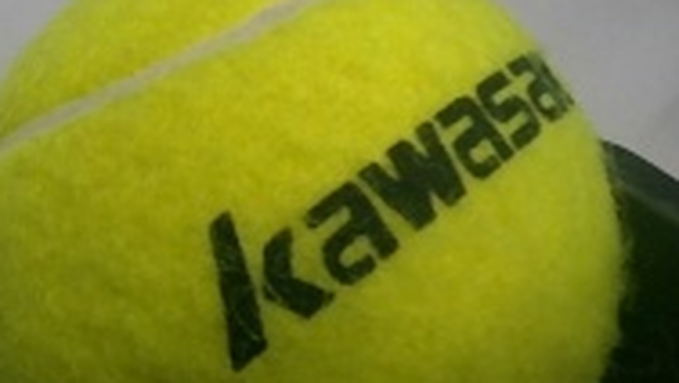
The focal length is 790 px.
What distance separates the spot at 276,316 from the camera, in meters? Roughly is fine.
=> 0.05m
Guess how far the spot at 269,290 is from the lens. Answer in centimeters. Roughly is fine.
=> 5cm
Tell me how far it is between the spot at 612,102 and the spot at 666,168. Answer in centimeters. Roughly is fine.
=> 3cm
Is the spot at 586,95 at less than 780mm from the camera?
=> yes
